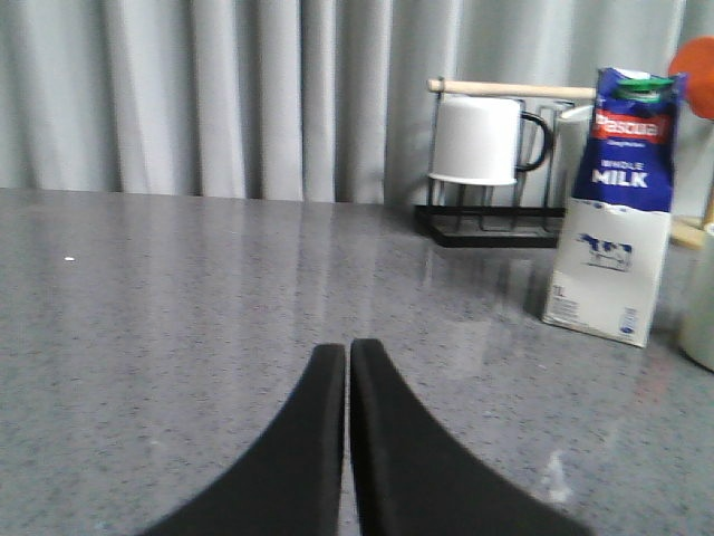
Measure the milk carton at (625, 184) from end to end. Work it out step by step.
Actual span ~ 20.1 cm
Edges: (594, 334), (648, 74)
Apparent span = sqrt((648 - 594)**2 + (334 - 74)**2) = 266 px
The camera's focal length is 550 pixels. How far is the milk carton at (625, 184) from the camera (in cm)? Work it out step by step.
Distance from the camera = focal length * actual span / apparent span = 550 * 20.1 / 266 = 41.6 cm
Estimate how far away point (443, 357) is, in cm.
39.4
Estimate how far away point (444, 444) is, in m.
0.076
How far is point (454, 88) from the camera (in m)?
0.636
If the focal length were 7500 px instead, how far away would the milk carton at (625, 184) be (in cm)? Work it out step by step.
Distance from the camera = focal length * actual span / apparent span = 7500 * 20.1 / 266 = 566.7 cm
